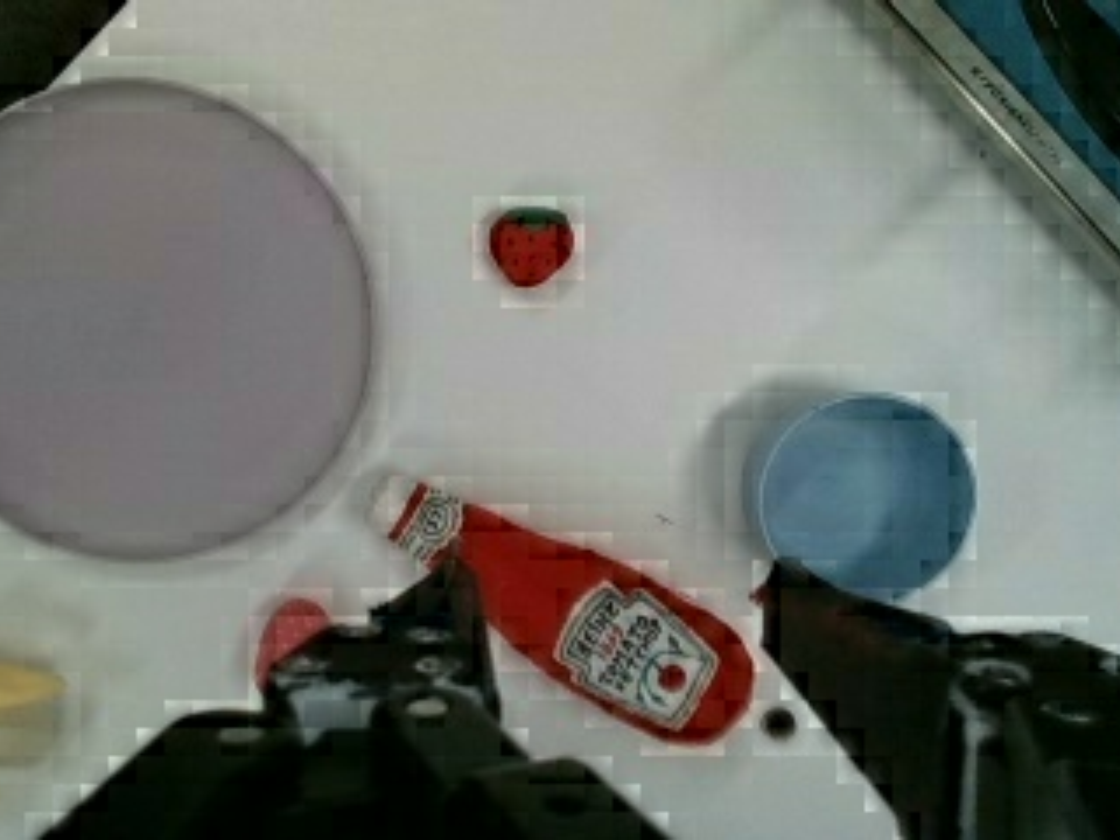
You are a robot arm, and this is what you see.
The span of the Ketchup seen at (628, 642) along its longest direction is 20.9 cm.
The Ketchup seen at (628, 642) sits 53.2 cm from the camera.
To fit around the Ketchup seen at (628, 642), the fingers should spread 5.9 cm.
